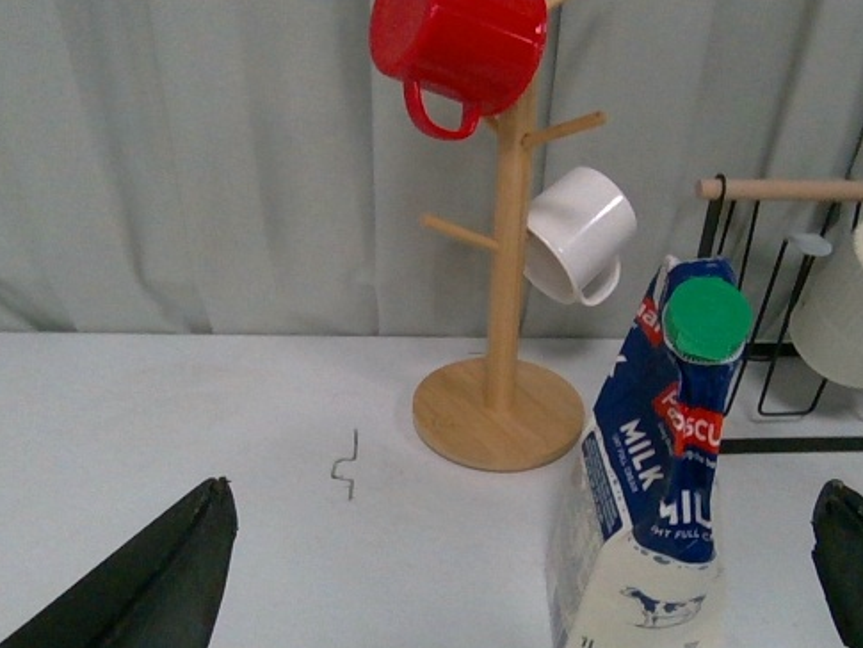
### Suppose the robot spins its wrist half a turn around the camera's viewing axis. Would the green cap at <709, 312> then appear right or left of the wooden mug tree?
(a) right
(b) left
b

### If this were one lens of a stereo pair, which would show the smaller disparity between left and right images: the wooden disc or the green cap at <709, 312>?
(a) the green cap
(b) the wooden disc
b

### If the green cap at <709, 312> and the wooden disc were lined up directly in front of the lens without changing how far each is from it, which would be at least partly hidden, the wooden disc or the green cap at <709, 312>?
(a) the wooden disc
(b) the green cap
a

### If a marble started at the green cap at <709, 312> and rolled straight toward the right edge of the photo, would it cross the photo's centre line?
(a) yes
(b) no
b

### In top-left-origin pixel coordinates, would checking whether the y of the wooden mug tree is below the y of the green cap at <709, 312> numerically return true?
(a) no
(b) yes
a

